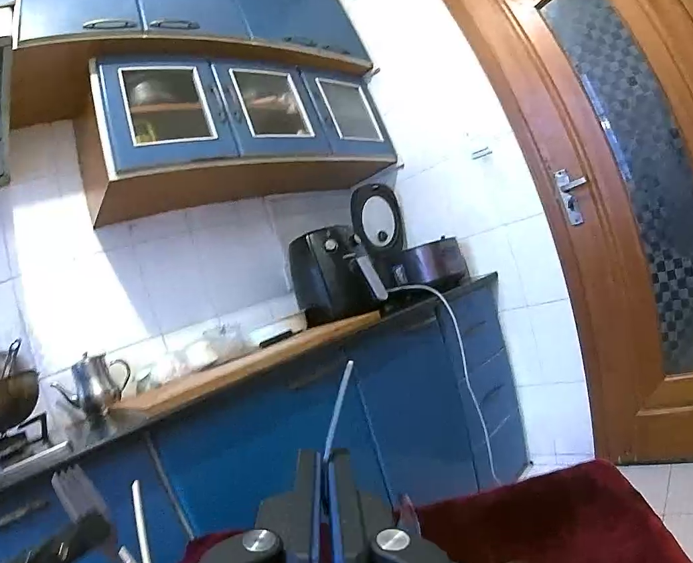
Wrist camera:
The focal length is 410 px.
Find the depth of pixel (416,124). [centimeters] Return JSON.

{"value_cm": 153}

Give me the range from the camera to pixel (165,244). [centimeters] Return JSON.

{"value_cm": 121}

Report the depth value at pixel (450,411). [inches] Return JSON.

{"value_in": 44}

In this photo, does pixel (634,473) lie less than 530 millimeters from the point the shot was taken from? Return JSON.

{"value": false}

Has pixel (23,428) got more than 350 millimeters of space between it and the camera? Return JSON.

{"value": true}

